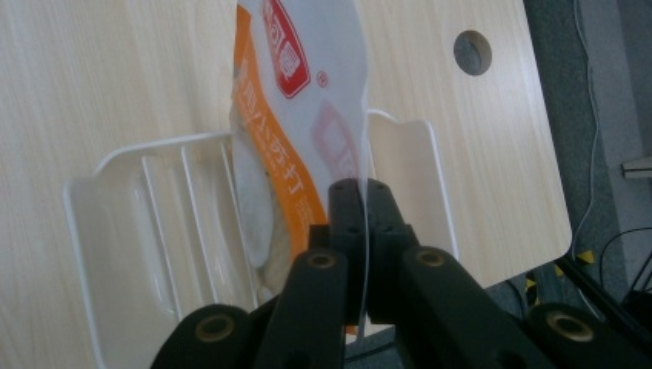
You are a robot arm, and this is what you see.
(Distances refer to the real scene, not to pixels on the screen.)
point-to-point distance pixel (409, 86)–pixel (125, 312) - 31.0 cm
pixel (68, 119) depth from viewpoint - 25.8 cm
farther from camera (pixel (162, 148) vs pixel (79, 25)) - Pixel (79, 25)
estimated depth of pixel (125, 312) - 23.2 cm
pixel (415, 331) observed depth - 6.4 cm
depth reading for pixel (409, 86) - 33.5 cm
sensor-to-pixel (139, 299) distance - 26.4 cm
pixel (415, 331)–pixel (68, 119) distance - 30.1 cm
